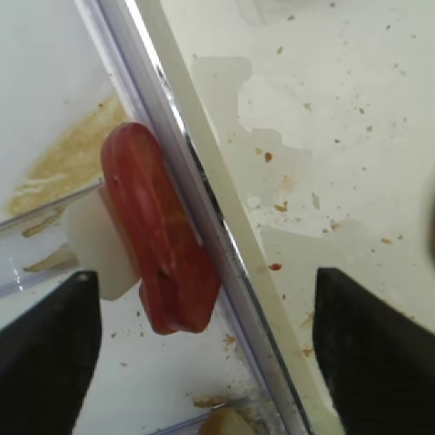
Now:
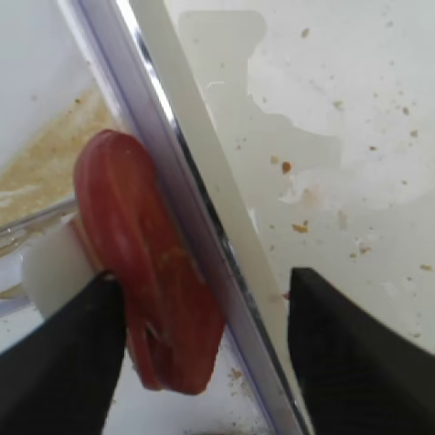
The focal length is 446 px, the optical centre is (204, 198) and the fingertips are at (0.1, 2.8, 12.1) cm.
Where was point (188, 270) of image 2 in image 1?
[189, 233]
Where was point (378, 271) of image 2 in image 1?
[347, 244]
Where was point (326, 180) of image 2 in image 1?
[301, 167]
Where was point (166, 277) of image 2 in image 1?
[172, 235]
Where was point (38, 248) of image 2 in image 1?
[77, 209]
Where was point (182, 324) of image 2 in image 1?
[186, 272]
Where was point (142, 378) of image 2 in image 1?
[152, 324]
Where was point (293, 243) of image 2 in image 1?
[276, 221]
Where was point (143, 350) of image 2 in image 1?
[154, 294]
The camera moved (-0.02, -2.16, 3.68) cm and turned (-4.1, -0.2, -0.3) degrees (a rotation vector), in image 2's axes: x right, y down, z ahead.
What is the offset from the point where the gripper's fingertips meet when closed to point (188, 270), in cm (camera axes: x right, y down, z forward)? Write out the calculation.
Match in image 1: (189, 233)
Lens distortion: small
With the camera's turn undone = (189, 233) rotated by (4.1, 0.2, 0.3) degrees = (191, 201)
Disparity in y = 201 − 270 = -69 px
Pixels from centre = 201 − 198 = 3 px
Depth = (focal length × move down − pixels from centre × move ahead) ÷ disparity = (446 × (-2.16) − 3 × 3.68) ÷ (-69) = (-963.36 − 11.04) ÷ (-69) = -974.4 ÷ (-69) = 14.1 cm
Right of the camera = (x − centre x) × depth ÷ focal length = (188 − 204) × 14.1 ÷ 446 = -0.5 cm
Down from the camera = (y − centre y) × depth ÷ focal length = (270 − 198) × 14.1 ÷ 446 = 2.3 cm
Offset = (right, down, depth) − fingertips = (-0.5, 2.3, 14.1) − (0.1, 2.8, 12.1) = (-0.6, -0.5, 2.0) cm
Between the fingers? no
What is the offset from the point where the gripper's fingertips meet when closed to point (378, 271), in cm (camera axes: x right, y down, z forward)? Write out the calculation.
Match in image 1: (347, 244)
Lens distortion: small
With the camera's turn undone = (347, 244) rotated by (4.1, 0.2, 0.3) degrees = (348, 213)
Disparity in y = 213 − 271 = -58 px
Pixels from centre = 213 − 198 = 15 px
Depth = (focal length × move down − pixels from centre × move ahead) ÷ disparity = (446 × (-2.16) − 15 × 3.68) ÷ (-58) = (-963.36 − 55.2) ÷ (-58) = -1018.56 ÷ (-58) = 17.6 cm
Right of the camera = (x − centre x) × depth ÷ focal length = (378 − 204) × 17.6 ÷ 446 = 6.9 cm
Down from the camera = (y − centre y) × depth ÷ focal length = (271 − 198) × 17.6 ÷ 446 = 2.9 cm
Offset = (right, down, depth) − fingertips = (6.9, 2.9, 17.6) − (0.1, 2.8, 12.1) = (6.8, 0.1, 5.5) cm
Between the fingers? no
